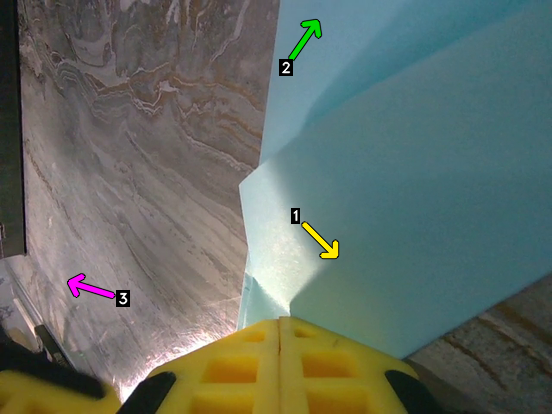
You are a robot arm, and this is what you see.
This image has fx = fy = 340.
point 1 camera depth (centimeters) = 7.7
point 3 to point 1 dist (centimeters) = 26.3
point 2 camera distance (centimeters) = 6.8
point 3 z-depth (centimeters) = 26.5
